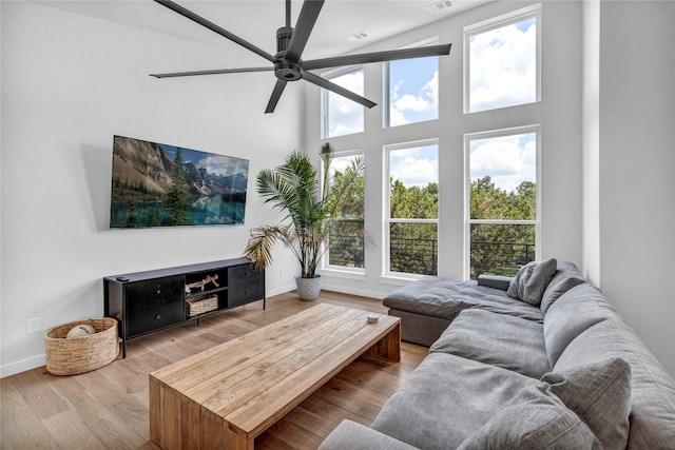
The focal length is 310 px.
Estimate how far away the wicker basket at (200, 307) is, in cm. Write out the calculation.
Opposite edges: (186, 308), (218, 301)
Real size ≈ 38.0 cm
Apparent size = sqrt((218 - 186)^2 + (308 - 301)^2) = 33 px
Distance from the camera = focal length * real size / apparent size = 310 * 38.0 / 33 = 357.0 cm
